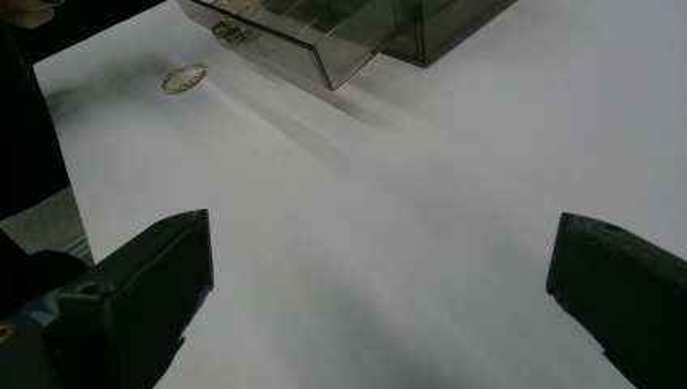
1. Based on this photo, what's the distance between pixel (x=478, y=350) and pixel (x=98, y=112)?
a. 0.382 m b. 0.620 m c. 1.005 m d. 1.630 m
a
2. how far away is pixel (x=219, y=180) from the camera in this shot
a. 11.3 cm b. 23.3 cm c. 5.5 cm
b
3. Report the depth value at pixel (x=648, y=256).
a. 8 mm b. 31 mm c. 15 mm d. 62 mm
d
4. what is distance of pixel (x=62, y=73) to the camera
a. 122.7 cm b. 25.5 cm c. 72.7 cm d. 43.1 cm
d
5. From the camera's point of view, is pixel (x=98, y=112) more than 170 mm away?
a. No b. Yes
b
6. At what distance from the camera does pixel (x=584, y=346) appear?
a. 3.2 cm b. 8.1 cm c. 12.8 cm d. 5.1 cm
c
